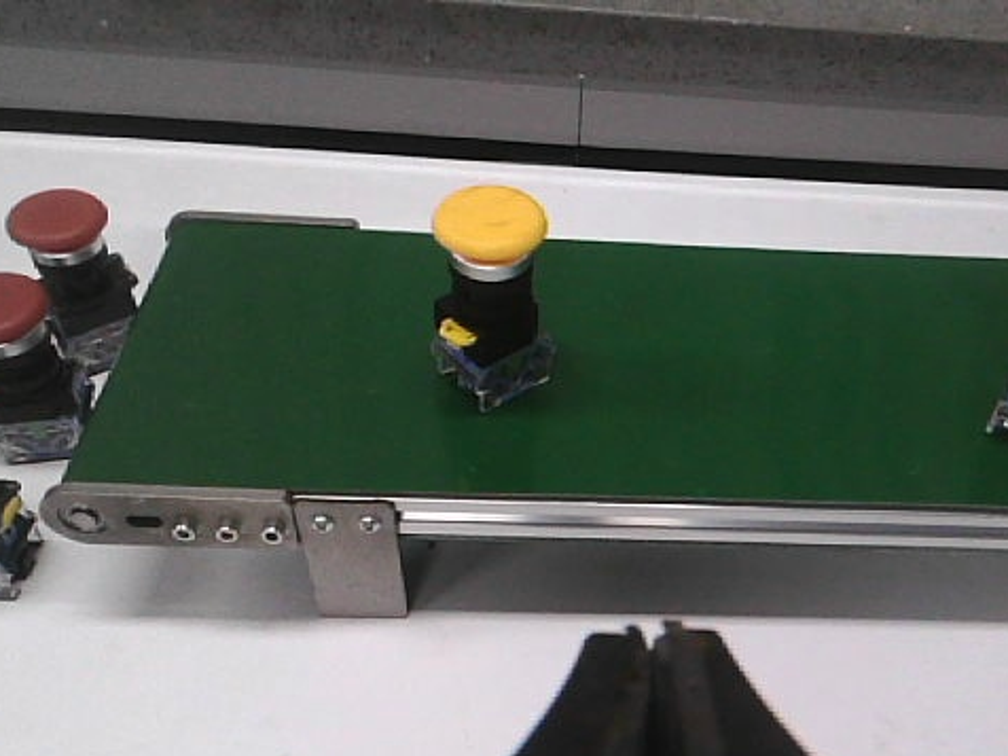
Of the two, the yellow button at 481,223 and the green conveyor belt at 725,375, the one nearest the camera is the yellow button.
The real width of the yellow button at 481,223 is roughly 0.037 m.
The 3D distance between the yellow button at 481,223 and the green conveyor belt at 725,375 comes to 0.117 m.
